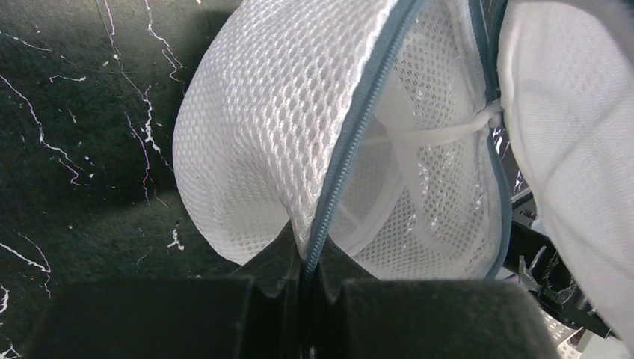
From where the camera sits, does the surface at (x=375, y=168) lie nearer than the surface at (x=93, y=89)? no
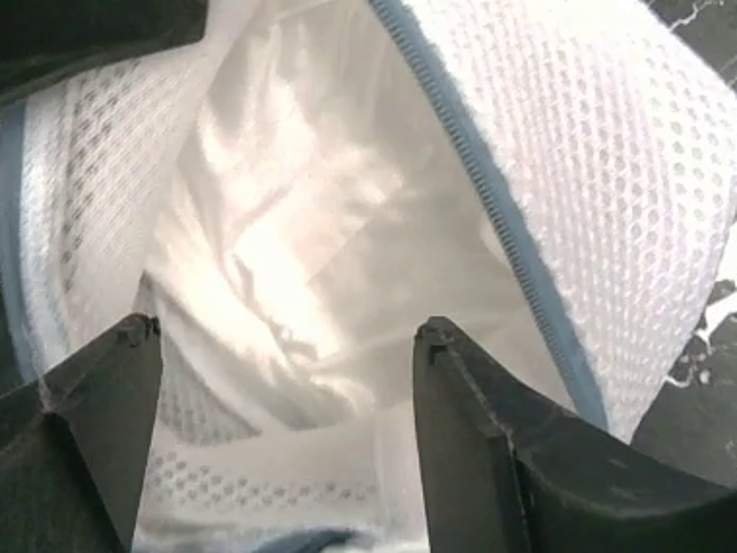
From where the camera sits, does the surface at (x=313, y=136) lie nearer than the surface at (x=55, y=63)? no
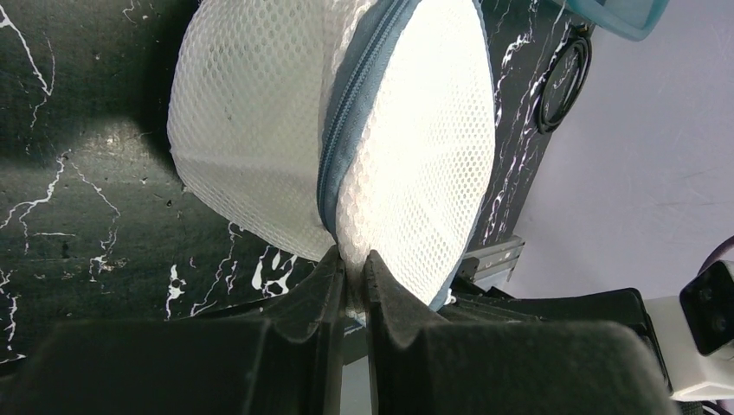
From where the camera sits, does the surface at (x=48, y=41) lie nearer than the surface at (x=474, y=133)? yes
